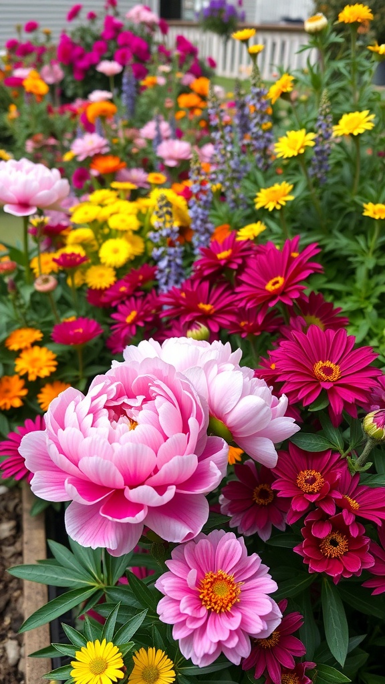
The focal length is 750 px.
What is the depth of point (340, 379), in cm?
56.6
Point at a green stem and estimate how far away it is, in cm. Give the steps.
Location: (26, 250)
Edges: (25, 216), (28, 284)
Size in the image = √((28 - 25)² + (284 - 216)²) = 68 px
True size ≈ 9.8 cm
Depth = focal length · true size / size in the image = 750 · 9.8 / 68 = 108.1 cm
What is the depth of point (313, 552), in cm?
53.2
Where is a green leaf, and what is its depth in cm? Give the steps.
Location: (334, 622)
Edges: (326, 578), (342, 666)
Size in the image = √((342 - 326)² + (666 - 578)²) = 89 px
True size ≈ 6.6 cm
Depth = focal length · true size / size in the image = 750 · 6.6 / 89 = 55.6 cm
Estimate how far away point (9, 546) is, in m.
0.94
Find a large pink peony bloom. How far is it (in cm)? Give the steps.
Location: (127, 456)
Edges: (33, 487), (222, 439)
Size in the image = √((222 - 33)² + (487 - 439)²) = 195 px
True size ≈ 12.3 cm
Depth = focal length · true size / size in the image = 750 · 12.3 / 195 = 47.3 cm
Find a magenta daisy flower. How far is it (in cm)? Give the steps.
Location: (216, 598)
Edges: (204, 535), (231, 662)
Size in the image = √((231 - 204)² + (662 - 535)²) = 130 px
True size ≈ 8.4 cm
Depth = focal length · true size / size in the image = 750 · 8.4 / 130 = 48.5 cm
